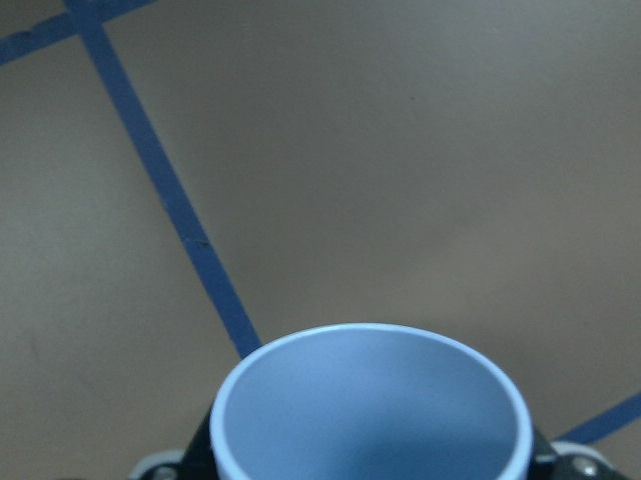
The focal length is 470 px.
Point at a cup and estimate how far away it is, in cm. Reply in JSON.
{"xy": [348, 400], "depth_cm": 15.9}
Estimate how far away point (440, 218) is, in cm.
19.4
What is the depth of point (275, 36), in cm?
19.2
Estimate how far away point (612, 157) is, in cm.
20.2
